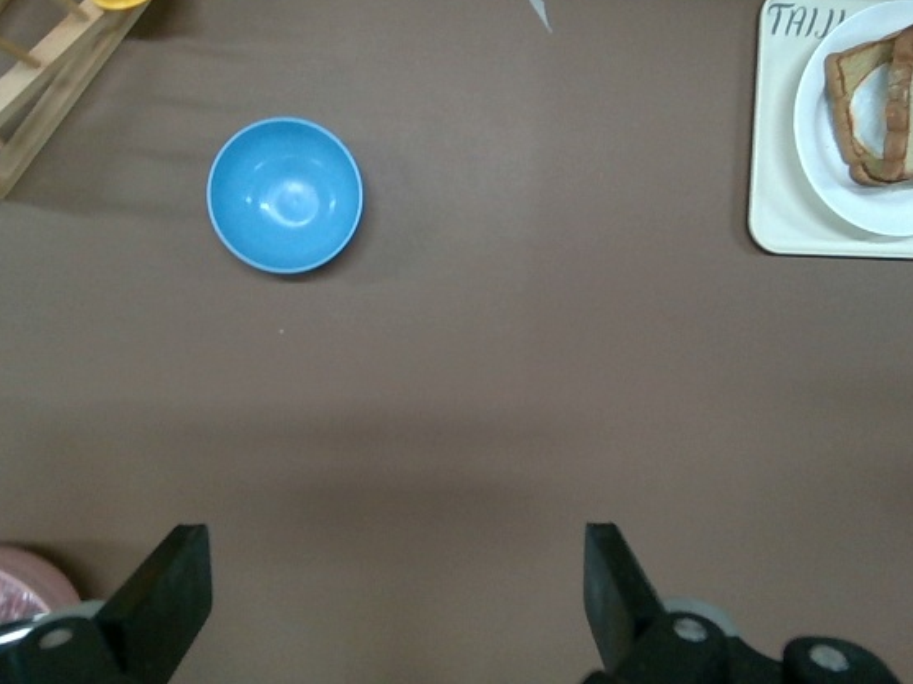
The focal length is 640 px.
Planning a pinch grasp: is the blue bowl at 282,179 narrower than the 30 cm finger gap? yes
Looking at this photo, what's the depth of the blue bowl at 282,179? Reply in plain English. 58.6 cm from the camera.
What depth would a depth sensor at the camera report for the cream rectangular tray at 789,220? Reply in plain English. Looks like 63.2 cm.
